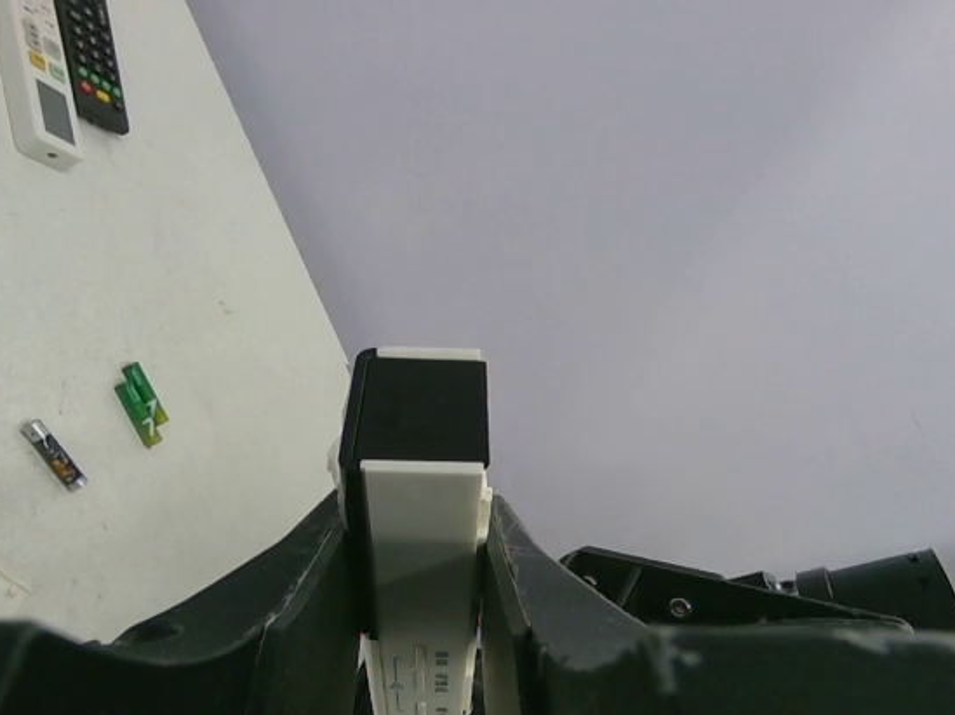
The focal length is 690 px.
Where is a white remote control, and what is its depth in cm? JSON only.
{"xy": [40, 77], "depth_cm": 42.1}
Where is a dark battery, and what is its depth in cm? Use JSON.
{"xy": [37, 434], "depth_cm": 35.4}
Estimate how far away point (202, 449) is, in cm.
48.2
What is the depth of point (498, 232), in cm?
71.1
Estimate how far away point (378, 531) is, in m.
0.11
